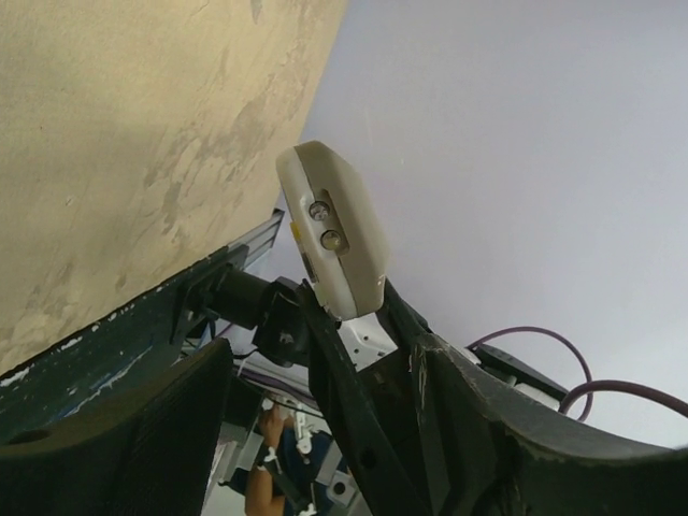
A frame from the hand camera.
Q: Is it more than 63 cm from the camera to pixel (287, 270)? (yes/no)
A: Yes.
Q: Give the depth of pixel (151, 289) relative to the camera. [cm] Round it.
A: Approx. 40 cm.
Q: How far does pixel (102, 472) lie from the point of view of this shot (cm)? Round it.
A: Approx. 7 cm.
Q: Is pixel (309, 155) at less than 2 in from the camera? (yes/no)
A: No.
